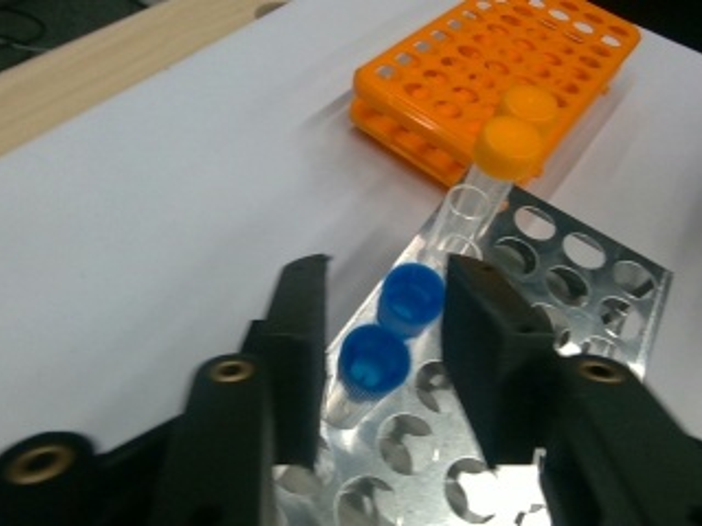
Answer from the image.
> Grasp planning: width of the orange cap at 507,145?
approximately 2.0 centimeters
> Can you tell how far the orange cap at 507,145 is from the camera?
approximately 15.5 centimeters
